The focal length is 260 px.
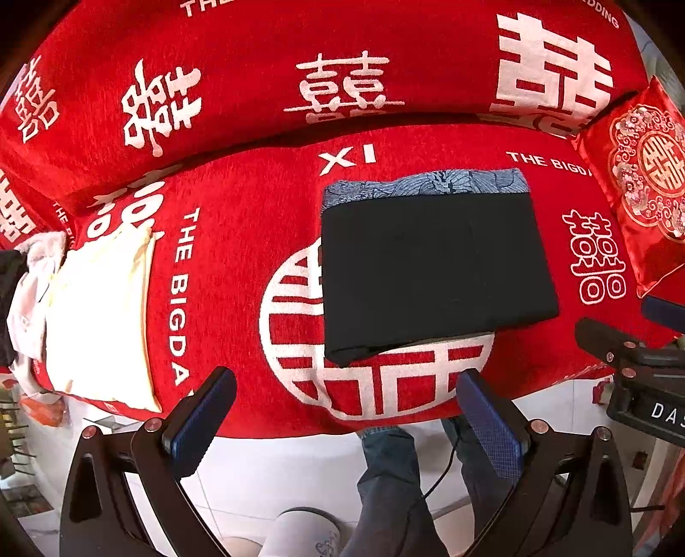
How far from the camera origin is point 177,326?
0.340 meters

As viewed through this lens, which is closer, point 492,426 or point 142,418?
point 492,426

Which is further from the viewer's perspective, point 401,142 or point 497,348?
point 401,142

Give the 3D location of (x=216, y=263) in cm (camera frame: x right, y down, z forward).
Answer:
(-19.1, -4.3, 36.3)

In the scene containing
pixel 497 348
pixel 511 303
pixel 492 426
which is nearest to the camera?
pixel 492 426

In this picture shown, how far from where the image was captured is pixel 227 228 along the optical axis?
1.251ft

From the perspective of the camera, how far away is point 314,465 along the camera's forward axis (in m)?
0.740

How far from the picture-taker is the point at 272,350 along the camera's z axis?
33.5cm

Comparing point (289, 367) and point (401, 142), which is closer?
point (289, 367)

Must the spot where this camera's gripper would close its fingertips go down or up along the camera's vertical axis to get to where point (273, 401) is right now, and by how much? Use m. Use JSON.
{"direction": "down", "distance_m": 0.111}

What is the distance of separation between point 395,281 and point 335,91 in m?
0.333

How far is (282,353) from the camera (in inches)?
13.19

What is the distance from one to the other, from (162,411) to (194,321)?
17.7 centimetres

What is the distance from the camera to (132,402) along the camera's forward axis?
324 mm

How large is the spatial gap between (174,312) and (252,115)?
1.134 ft

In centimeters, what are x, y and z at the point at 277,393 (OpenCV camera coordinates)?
(-8.9, 13.3, 32.7)

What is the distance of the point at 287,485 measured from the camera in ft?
2.411

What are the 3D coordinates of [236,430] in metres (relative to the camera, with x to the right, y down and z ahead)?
(-0.160, 0.204, 0.331)

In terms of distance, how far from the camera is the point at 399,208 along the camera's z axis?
0.926 feet

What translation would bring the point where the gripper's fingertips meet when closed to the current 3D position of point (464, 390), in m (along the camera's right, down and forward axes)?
(0.053, 0.009, -0.027)

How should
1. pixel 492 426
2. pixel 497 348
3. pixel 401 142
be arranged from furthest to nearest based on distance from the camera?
pixel 401 142
pixel 497 348
pixel 492 426

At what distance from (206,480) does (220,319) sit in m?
0.905

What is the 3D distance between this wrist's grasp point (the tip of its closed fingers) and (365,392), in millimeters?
217

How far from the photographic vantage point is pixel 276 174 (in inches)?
16.47

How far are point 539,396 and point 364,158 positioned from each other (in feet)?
3.224

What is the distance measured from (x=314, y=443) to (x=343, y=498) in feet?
0.796

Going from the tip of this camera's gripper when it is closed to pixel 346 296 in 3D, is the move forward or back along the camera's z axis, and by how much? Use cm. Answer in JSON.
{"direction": "forward", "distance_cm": 14.1}
